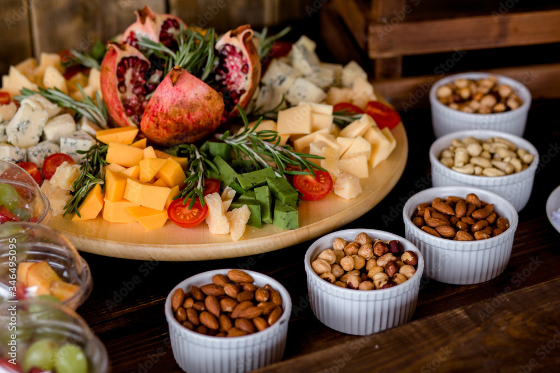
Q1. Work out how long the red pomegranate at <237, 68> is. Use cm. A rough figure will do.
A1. 9 centimeters

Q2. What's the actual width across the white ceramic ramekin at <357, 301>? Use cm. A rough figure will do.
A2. 9 centimeters

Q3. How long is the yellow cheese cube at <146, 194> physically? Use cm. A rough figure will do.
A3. 4 centimeters

